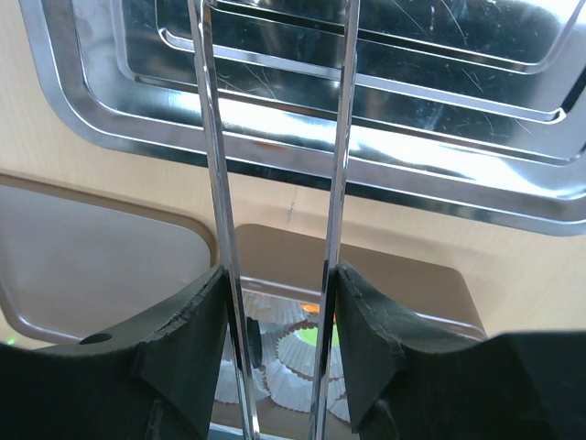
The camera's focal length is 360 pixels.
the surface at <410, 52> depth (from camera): 184 millimeters
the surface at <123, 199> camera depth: 253 millimeters
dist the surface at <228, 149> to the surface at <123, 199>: 92 millimeters
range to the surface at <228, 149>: 218 millimeters
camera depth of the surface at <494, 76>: 187 millimeters
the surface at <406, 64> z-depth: 188 millimeters
